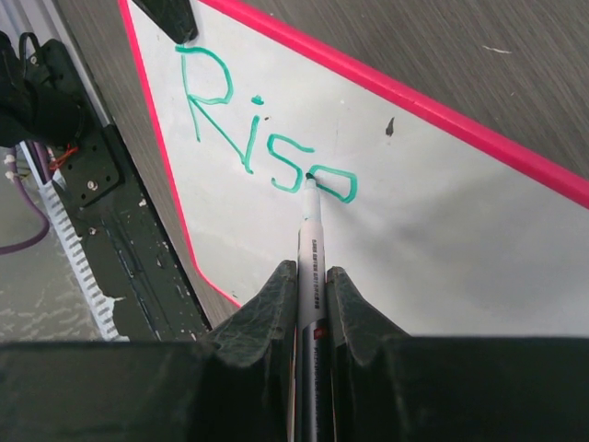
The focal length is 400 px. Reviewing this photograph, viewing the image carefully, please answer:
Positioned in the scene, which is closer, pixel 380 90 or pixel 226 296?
pixel 380 90

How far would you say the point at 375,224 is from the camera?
17.8cm

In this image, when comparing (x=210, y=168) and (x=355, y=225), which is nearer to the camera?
(x=355, y=225)

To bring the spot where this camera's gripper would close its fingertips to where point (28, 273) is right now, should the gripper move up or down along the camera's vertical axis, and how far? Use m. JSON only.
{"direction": "down", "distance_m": 0.044}

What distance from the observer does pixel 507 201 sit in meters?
0.127

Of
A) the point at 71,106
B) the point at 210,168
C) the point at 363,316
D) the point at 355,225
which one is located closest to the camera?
the point at 363,316

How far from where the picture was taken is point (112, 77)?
0.476 meters

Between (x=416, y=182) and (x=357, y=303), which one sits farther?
(x=416, y=182)

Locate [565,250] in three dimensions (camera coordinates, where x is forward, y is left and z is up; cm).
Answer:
(12.5, -9.0, -1.0)

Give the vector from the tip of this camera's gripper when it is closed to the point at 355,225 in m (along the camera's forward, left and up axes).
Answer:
(0.039, -0.022, 0.018)

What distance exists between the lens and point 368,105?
0.453 feet

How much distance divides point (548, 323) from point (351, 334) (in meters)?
0.114

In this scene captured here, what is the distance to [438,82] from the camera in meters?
0.355

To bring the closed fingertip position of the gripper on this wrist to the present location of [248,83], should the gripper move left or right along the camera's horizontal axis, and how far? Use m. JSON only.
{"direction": "left", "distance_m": 0.027}

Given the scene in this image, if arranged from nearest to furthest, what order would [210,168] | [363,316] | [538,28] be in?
1. [363,316]
2. [210,168]
3. [538,28]

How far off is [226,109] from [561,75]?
29.7 centimetres

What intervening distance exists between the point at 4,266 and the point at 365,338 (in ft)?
1.918

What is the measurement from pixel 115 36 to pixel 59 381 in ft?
1.739

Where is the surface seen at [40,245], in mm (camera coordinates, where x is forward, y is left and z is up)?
(504, 309, -30)

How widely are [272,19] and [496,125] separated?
269 millimetres

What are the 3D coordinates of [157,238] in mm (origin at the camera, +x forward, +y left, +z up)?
(452, 151, -20)

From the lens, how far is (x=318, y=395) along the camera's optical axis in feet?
0.322

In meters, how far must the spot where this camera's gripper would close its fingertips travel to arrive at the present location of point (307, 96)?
0.068

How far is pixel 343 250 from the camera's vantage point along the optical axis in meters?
0.208

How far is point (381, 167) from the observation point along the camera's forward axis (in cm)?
15.3

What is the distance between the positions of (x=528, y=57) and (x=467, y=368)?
1.260 ft

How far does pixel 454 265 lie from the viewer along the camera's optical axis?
6.41 inches
